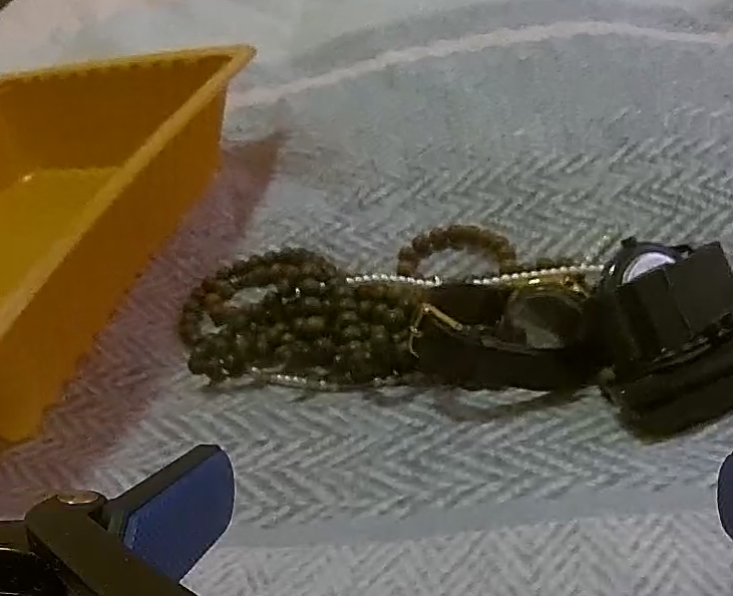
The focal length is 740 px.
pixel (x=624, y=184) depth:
30.3cm
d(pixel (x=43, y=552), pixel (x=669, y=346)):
18.5cm
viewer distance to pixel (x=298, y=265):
32.2cm
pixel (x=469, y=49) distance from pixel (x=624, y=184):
16.5cm
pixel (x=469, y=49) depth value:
42.6cm
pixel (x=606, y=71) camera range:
36.8cm
